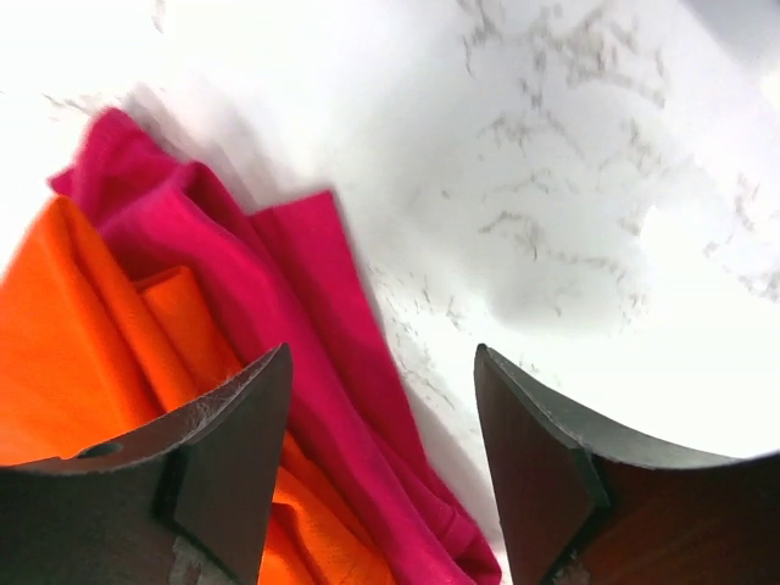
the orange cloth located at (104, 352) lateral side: left
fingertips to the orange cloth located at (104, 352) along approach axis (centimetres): 0.7
